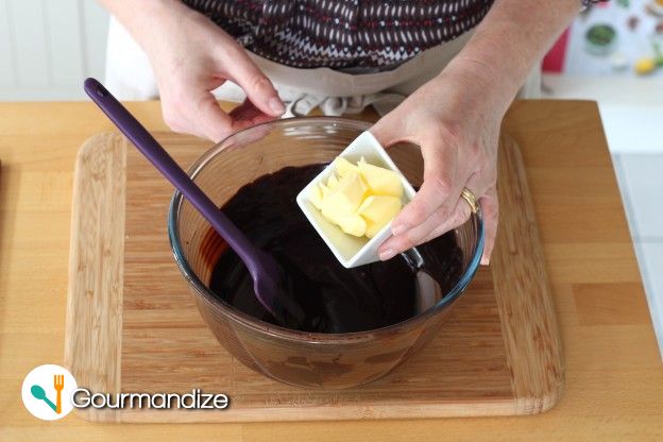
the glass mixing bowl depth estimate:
39.9 in
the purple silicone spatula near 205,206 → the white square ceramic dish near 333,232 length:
3.7 in
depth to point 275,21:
48.0 in
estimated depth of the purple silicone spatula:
41.4 in
